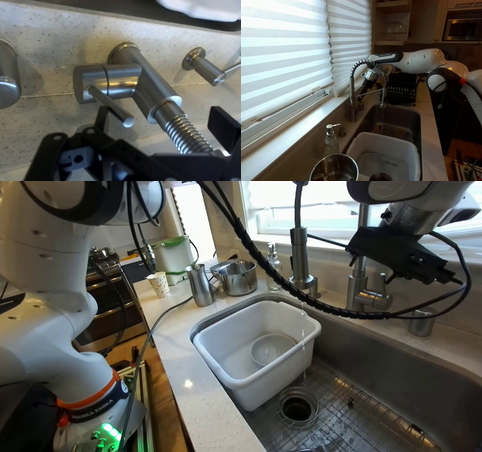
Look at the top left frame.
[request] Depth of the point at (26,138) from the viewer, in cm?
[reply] Around 21.4 cm.
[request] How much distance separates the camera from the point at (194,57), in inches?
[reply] Around 13.9 in.
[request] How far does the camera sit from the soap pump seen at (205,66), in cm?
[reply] Around 33.3 cm.
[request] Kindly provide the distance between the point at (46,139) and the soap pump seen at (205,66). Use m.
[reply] Around 0.309 m.
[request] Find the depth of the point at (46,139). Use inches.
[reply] Around 4.1 in.
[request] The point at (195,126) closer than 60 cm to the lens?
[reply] Yes.
